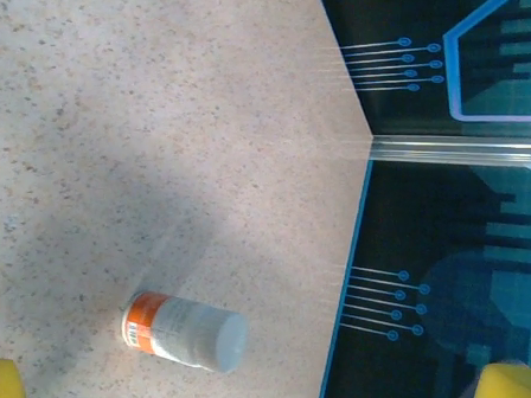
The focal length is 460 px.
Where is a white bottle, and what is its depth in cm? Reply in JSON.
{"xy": [184, 333], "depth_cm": 30.5}
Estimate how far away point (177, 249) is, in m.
0.385
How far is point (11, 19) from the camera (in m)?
0.239
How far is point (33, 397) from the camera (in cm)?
27.5
